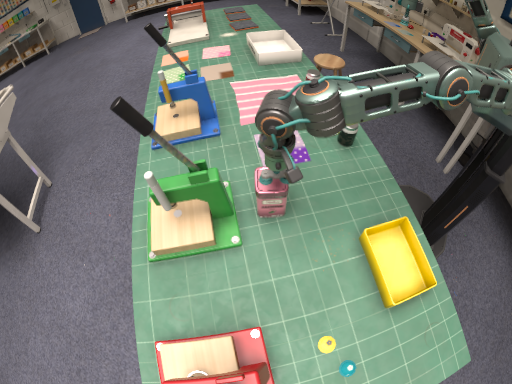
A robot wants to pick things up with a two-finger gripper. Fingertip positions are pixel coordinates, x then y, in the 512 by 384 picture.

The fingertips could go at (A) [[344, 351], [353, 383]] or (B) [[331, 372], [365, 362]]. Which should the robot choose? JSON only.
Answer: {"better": "A", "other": "slips"}

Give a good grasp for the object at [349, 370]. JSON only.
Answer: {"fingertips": [[344, 354], [350, 381]]}

